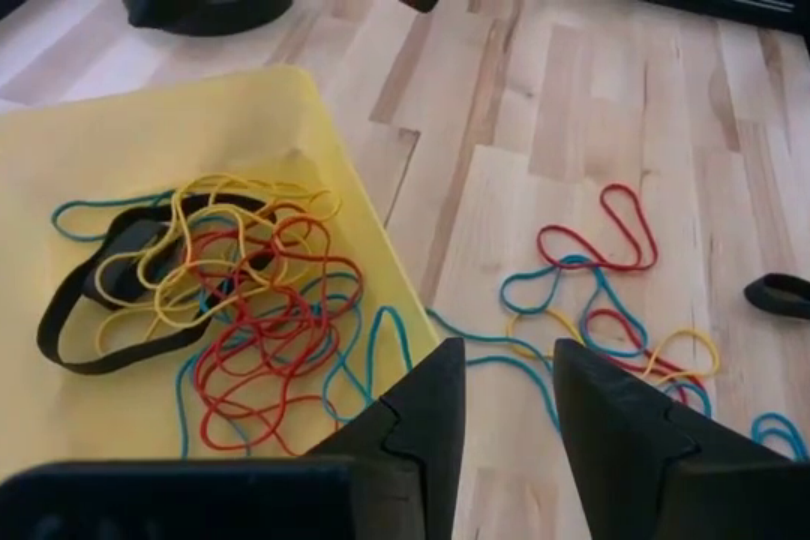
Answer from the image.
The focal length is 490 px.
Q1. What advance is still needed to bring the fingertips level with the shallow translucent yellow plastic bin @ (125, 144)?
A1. Approximately 21.7 centimetres

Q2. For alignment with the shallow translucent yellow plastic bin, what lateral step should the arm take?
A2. Left 22.8 centimetres

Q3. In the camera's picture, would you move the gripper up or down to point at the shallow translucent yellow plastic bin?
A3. Up

